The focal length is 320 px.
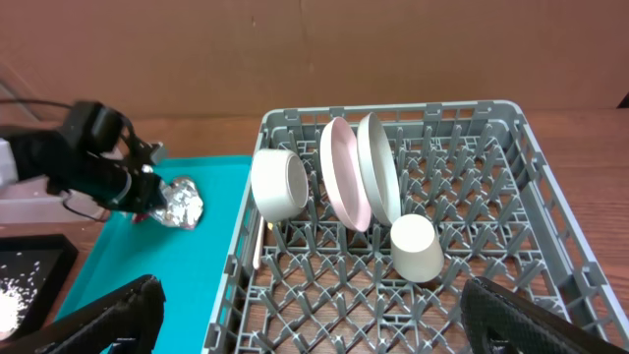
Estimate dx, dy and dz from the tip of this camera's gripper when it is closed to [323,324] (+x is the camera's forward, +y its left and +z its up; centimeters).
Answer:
(37.4, -1.8, -18.4)

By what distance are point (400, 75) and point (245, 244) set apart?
47.5 centimetres

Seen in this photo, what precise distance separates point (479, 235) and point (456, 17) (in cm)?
39.5

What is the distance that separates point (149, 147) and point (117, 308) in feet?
1.801

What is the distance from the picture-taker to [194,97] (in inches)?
32.01

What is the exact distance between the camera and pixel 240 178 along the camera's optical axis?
27.05 inches

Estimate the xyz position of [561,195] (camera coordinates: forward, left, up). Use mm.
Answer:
(463, -367, -29)

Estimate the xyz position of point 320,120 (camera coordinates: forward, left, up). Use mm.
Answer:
(663, -19, 114)

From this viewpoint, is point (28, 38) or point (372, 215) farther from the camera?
point (28, 38)

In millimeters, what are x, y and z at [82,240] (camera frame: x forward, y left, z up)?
(635, 462, -130)

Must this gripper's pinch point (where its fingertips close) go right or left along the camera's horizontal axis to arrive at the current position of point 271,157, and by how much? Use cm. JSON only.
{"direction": "left", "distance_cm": 5.7}

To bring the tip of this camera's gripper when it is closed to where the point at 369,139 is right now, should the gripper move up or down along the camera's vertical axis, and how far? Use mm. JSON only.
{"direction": "up", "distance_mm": 85}

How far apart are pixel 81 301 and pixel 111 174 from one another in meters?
0.255

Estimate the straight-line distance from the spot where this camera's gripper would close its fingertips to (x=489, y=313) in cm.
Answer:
4.8

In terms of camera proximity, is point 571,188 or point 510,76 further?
point 510,76

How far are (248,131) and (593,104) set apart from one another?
30.13 inches

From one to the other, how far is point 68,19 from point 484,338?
3.040ft

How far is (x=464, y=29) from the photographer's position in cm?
59.7

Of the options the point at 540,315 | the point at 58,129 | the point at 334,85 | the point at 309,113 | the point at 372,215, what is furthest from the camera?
the point at 334,85

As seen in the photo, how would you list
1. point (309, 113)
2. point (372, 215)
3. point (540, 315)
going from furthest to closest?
point (309, 113) > point (372, 215) > point (540, 315)

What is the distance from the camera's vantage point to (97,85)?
82.6 cm

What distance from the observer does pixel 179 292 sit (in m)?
0.539

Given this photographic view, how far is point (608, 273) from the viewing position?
47.2 cm

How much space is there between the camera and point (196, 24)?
66.1 centimetres

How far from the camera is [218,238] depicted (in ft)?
1.960

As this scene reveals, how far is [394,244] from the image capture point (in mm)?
429
